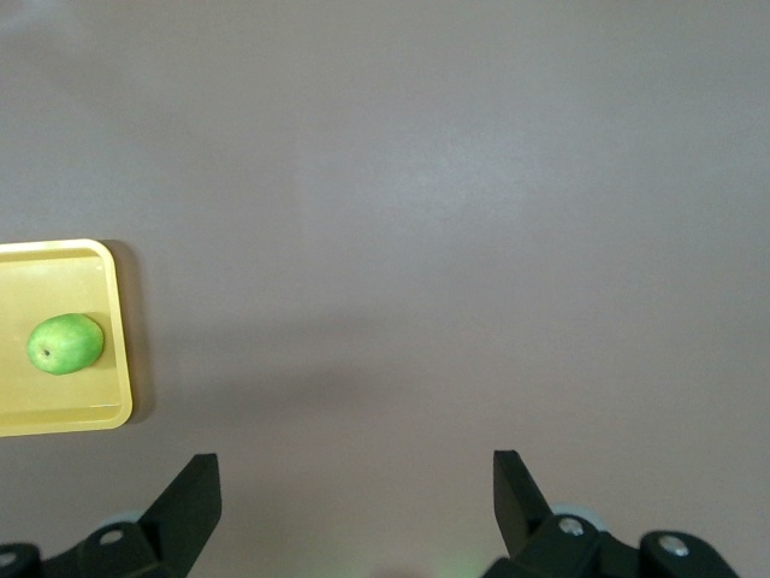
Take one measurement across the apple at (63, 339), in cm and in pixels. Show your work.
Physical size ≈ 7.7 cm
Edge pixels: (54, 316), (76, 371)
Apparent size = √((76 - 54)² + (371 - 316)²) = 59 px
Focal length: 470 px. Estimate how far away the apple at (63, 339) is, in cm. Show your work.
Depth = focal length · physical size / apparent size = 470 · 7.7 / 59 = 61.3 cm
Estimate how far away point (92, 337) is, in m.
0.619
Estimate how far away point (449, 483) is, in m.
0.687
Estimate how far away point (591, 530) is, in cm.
10.3
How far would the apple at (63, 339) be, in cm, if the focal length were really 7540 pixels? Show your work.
Depth = focal length · physical size / apparent size = 7540 · 7.7 / 59 = 984.0 cm
